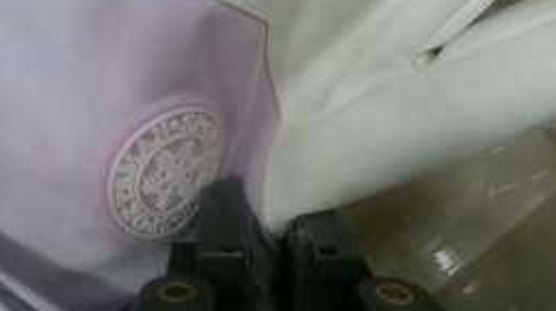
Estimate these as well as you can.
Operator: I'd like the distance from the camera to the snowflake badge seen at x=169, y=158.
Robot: 3.5 inches
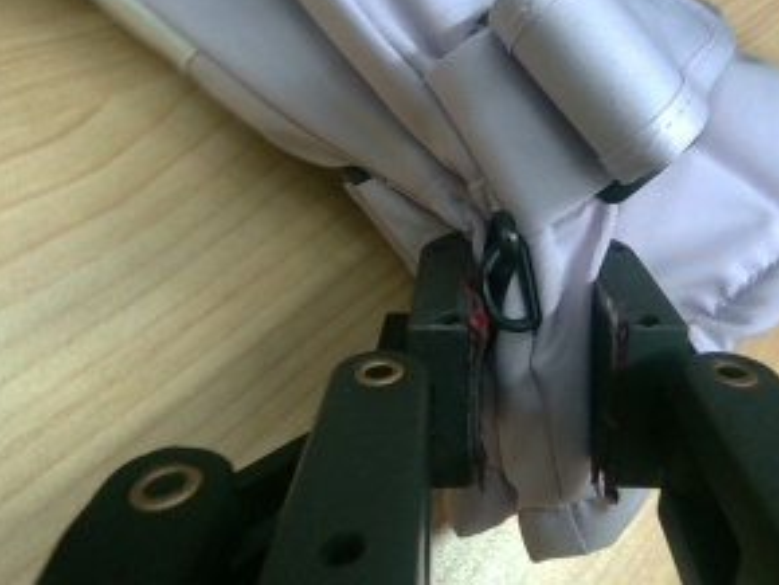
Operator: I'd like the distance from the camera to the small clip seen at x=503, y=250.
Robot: 3.4 inches
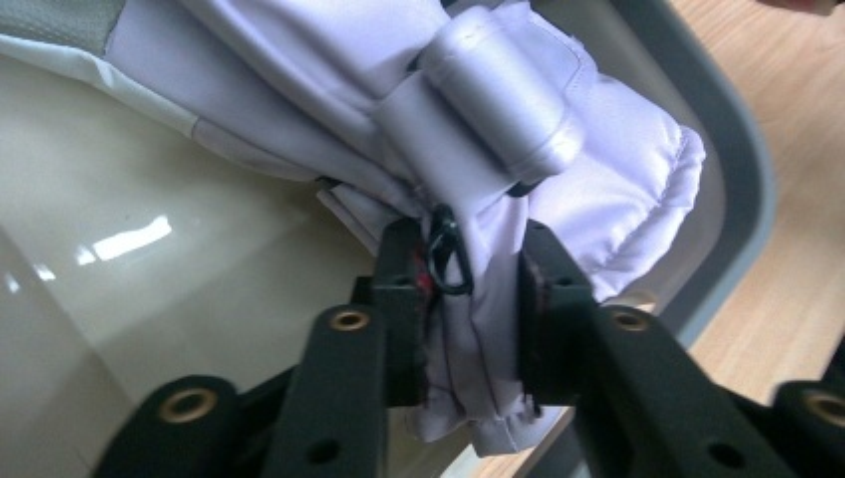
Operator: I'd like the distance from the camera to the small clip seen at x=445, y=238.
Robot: 3.4 inches
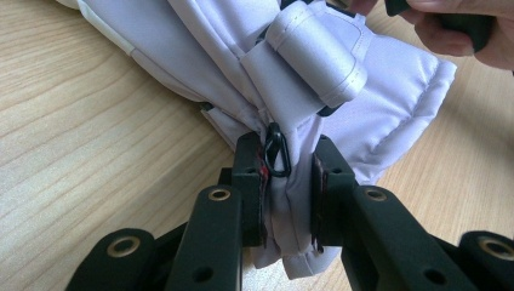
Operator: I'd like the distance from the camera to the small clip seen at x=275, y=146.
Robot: 3.4 inches
